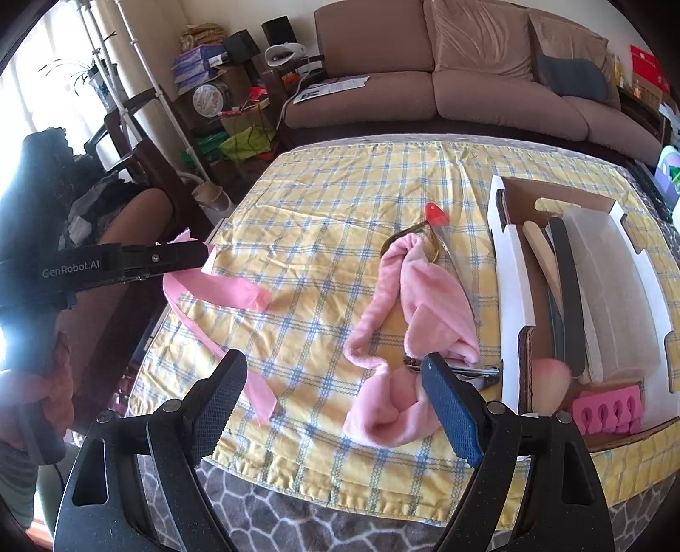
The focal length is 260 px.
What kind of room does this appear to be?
A living room
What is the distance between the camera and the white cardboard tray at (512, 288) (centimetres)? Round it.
Depth: 16cm.
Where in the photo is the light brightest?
At the left, by the window
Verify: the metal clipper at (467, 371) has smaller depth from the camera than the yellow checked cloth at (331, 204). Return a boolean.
True
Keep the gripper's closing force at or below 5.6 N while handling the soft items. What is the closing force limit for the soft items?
5.6 N
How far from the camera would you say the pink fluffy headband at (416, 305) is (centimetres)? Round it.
19cm or so.
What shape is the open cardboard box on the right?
Rectangular
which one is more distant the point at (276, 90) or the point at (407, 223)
Looks like the point at (276, 90).
